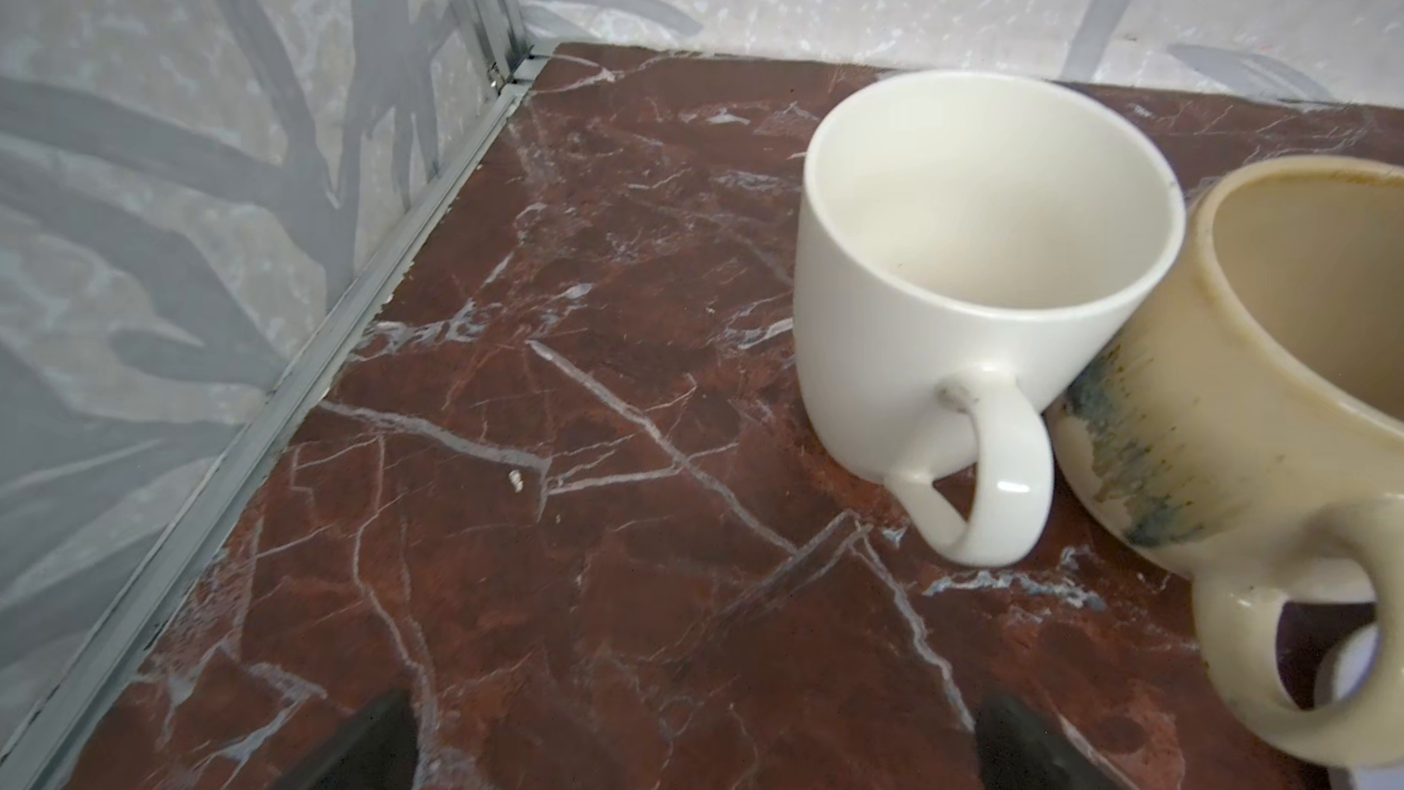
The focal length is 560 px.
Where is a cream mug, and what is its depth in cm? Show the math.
Pixel: (1274, 433)
Edges: (1272, 161), (1272, 744)
Size in the image = 744 - 161 = 583 px
Actual size: about 13.1 cm
Distance from the camera = focal length * actual size / size in the image = 560 * 13.1 / 583 = 12.6 cm
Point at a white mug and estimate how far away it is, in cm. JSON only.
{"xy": [994, 213], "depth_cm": 16.8}
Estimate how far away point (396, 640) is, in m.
0.183
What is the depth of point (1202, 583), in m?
0.147
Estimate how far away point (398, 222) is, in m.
0.367
